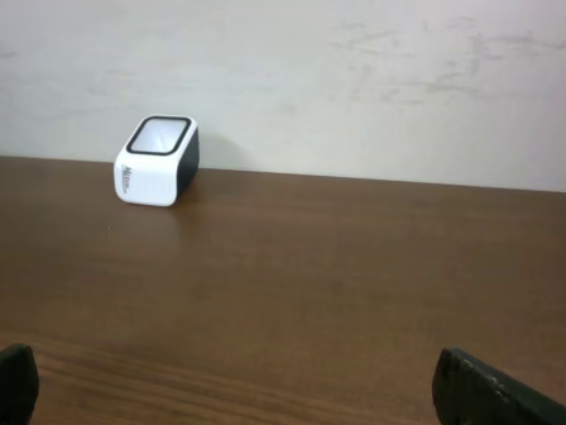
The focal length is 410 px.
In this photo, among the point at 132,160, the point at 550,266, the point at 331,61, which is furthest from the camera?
the point at 331,61

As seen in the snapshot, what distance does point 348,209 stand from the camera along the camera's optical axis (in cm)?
54.1

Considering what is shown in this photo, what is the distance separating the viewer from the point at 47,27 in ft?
1.920

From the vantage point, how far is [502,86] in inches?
21.67

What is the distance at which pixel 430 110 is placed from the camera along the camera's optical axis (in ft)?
1.884

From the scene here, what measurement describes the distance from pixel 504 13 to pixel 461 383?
1.795 feet

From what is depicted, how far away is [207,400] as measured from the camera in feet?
0.918

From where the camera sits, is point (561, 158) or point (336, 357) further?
point (561, 158)

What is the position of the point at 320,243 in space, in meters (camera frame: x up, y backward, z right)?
(-0.035, -0.467, 0.040)

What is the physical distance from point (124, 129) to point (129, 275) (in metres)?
0.334

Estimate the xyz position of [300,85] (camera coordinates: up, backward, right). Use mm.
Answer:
(177, -581, 22)

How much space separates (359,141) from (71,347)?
0.457m

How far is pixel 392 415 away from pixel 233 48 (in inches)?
19.14

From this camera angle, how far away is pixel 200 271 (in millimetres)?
411

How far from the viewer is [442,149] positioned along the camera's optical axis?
59.7cm

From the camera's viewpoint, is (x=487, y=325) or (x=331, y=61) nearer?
(x=487, y=325)

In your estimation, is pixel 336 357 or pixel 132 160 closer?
pixel 336 357

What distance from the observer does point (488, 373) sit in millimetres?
82

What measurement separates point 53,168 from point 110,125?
12.0cm

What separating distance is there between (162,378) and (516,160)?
53.6 centimetres

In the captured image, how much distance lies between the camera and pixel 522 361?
0.329m

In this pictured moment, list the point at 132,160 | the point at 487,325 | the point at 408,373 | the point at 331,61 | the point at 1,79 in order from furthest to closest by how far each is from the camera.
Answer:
the point at 1,79 > the point at 331,61 > the point at 132,160 > the point at 487,325 > the point at 408,373

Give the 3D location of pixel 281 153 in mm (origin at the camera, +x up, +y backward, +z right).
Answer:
(90, -632, -5)
